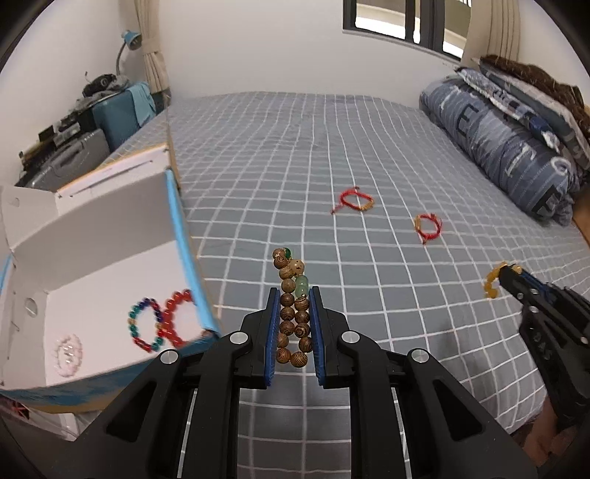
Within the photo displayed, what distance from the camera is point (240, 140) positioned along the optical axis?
2.157 feet

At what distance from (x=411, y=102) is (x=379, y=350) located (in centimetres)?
135.2

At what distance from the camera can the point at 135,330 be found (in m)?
0.213

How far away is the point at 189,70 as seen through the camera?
87.8cm

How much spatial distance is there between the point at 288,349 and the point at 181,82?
1414mm

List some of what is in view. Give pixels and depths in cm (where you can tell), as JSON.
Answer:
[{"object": "brown wooden bead bracelet", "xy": [288, 295]}, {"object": "multicoloured bead bracelet", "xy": [142, 330]}, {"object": "red bead bracelet", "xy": [174, 317]}, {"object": "open white box", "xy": [110, 266], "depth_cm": 27.8}]

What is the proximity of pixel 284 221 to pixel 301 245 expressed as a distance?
0.061 meters

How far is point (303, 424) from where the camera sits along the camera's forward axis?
0.163 m

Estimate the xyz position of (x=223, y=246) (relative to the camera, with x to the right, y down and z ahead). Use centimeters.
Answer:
(-10.2, 0.6, 32.1)

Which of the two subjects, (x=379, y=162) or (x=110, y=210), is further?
(x=379, y=162)

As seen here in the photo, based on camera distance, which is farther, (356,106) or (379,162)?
(356,106)

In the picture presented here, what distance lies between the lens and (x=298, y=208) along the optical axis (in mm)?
394

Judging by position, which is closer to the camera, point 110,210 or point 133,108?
point 110,210

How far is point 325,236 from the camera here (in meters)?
0.341

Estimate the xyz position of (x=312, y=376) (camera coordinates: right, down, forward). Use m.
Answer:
(0.020, 0.136, 0.202)

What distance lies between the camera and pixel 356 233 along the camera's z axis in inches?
13.69

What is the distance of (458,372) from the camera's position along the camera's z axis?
18.2 centimetres

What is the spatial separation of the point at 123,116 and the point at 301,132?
2.771 feet
